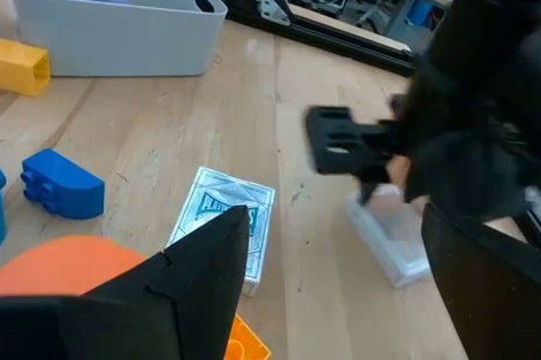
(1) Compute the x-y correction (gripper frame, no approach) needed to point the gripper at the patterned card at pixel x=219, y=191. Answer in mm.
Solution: left 73 millimetres and down 74 millimetres
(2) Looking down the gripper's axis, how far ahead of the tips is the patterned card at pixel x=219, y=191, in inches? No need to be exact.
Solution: 7 inches
